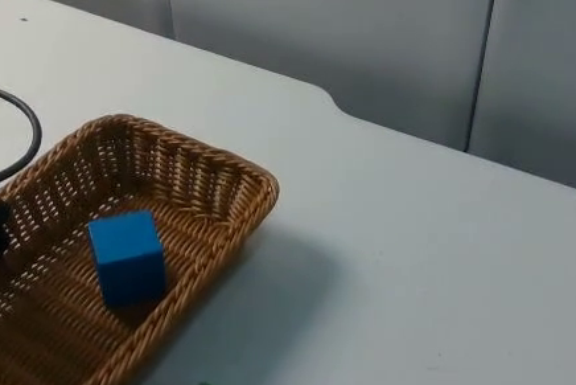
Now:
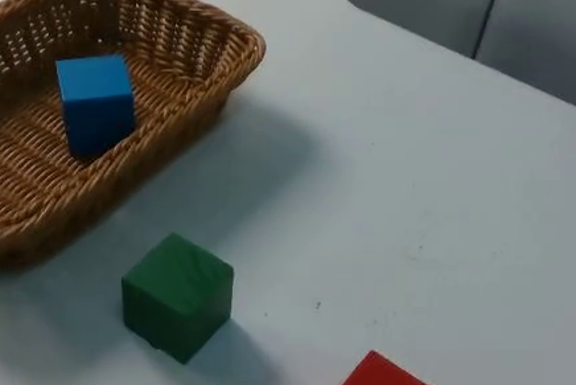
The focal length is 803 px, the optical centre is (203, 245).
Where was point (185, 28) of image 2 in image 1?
[200, 171]
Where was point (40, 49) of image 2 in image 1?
[66, 203]
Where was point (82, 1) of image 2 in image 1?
[101, 153]
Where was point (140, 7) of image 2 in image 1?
[155, 153]
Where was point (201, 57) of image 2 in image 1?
[217, 196]
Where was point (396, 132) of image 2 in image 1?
[410, 241]
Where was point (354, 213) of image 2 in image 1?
[379, 331]
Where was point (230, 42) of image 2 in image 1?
[244, 183]
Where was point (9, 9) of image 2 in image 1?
[38, 173]
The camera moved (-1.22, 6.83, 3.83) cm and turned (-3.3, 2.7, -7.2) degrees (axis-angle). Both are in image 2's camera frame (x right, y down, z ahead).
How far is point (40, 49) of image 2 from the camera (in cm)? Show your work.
Same point in image 1: (66, 203)
Lens distortion: small
With the camera's turn undone = (66, 203) rotated by (3.3, -2.7, 7.2) degrees = (35, 136)
Parallax in y = 136 − 49 = 87 px
Pixels from centre = 136 − 245 = -109 px
Depth = (focal length × move down − pixels from centre × move ahead) / parallax = (803 × 6.83 − (-109) × 3.83) / 87 = (5484.49 − (-417.47)) / 87 = 5901.96 / 87 = 67.8 cm
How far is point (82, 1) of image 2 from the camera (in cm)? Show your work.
Same point in image 1: (101, 153)
Lens distortion: small
With the camera's turn undone = (101, 153) rotated by (3.3, -2.7, 7.2) degrees = (77, 90)
Parallax in y = 90 − 1 = 89 px
Pixels from centre = 90 − 245 = -155 px
Depth = (focal length × move down − pixels from centre × move ahead) / parallax = (803 × 6.83 − (-155) × 3.83) / 89 = (5484.49 − (-593.65)) / 89 = 6078.14 / 89 = 68.3 cm
